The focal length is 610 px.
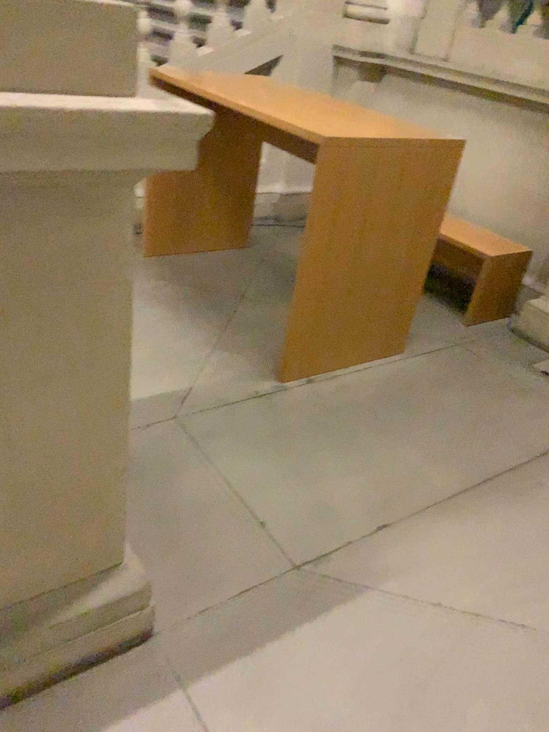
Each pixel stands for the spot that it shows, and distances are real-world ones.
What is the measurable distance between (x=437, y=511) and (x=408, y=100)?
10.7ft

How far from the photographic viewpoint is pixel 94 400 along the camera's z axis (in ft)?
4.03

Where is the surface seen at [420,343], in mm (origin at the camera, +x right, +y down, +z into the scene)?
(810, -82, 3354)

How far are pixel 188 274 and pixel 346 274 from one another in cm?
135

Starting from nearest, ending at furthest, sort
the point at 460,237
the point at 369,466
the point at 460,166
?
the point at 369,466 < the point at 460,237 < the point at 460,166

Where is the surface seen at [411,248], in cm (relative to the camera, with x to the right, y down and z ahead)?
(65, -52, 287)

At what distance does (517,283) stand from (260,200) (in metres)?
2.07

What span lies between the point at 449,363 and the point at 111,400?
232cm

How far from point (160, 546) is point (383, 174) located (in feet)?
5.55

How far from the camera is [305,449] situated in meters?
2.41

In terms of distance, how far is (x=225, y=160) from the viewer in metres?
3.80

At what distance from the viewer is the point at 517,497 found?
2.33 metres

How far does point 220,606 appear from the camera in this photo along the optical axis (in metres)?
1.73

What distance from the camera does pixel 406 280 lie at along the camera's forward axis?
2.95 meters

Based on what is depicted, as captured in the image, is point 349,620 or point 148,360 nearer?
point 349,620

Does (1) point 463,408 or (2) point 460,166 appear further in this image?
(2) point 460,166

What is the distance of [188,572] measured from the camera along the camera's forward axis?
1810mm

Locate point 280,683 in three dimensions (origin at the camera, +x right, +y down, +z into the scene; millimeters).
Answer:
(17, 824, 1540)

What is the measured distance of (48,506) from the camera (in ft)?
4.24

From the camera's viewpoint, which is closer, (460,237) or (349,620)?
(349,620)

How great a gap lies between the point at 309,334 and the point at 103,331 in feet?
5.48

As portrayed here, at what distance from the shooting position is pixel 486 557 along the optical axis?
6.69ft

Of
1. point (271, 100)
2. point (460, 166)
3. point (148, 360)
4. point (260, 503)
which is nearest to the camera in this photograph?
point (260, 503)
